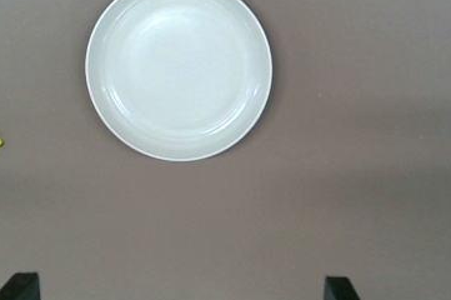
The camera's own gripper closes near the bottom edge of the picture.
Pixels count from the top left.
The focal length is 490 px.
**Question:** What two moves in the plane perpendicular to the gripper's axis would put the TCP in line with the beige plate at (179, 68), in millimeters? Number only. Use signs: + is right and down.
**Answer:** (-28, -63)

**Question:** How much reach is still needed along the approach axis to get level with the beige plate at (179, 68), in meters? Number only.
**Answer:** 0.380

